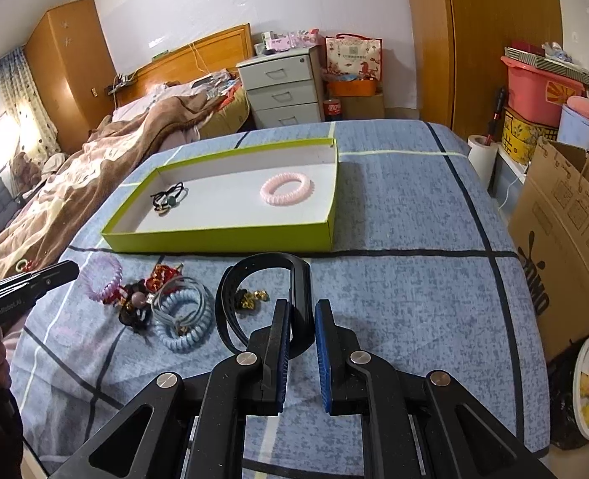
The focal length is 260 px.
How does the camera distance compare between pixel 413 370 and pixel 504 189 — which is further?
pixel 504 189

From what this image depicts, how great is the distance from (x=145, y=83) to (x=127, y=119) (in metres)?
0.437

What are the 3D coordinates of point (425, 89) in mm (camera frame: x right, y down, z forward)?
(713, -828, 1119)

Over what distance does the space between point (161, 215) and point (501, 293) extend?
0.370 meters

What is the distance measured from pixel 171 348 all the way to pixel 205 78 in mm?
1739

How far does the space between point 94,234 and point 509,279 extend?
517 millimetres

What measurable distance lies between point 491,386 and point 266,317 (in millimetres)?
162

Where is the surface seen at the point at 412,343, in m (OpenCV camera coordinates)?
(0.074, 0.065, 0.141)

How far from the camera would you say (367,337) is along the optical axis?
0.153 meters

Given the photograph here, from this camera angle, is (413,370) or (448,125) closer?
(413,370)

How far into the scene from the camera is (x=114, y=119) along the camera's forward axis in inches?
61.86

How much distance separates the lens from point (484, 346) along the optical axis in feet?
0.403

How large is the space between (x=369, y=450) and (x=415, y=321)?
12.4cm

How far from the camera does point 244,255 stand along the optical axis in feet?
0.741

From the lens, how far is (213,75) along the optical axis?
1.385 m

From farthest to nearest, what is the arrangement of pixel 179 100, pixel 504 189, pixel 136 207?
pixel 179 100 > pixel 504 189 > pixel 136 207

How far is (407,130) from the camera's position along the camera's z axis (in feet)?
1.097

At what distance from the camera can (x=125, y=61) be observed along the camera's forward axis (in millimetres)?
1560

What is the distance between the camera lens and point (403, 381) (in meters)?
0.066

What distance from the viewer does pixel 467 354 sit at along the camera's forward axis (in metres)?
0.124

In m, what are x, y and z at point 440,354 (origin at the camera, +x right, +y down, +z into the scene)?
(0.090, 0.071, 0.131)

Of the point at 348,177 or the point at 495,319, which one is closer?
the point at 495,319

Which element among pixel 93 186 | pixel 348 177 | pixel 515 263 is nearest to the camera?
pixel 515 263
